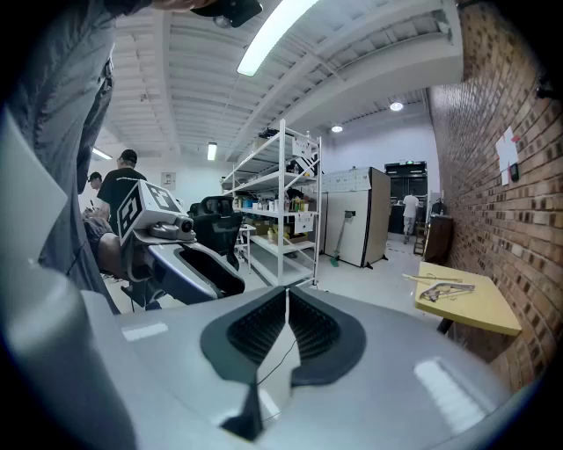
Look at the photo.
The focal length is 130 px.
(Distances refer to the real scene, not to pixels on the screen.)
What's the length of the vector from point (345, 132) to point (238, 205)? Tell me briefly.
The distance from point (345, 132) to point (238, 205) is 5805 mm.

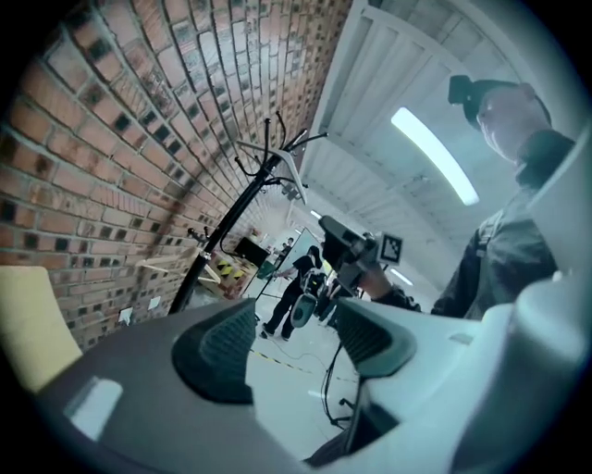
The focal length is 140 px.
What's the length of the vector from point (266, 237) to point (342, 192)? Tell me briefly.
The distance from point (266, 237) to point (342, 192) is 1855 mm.

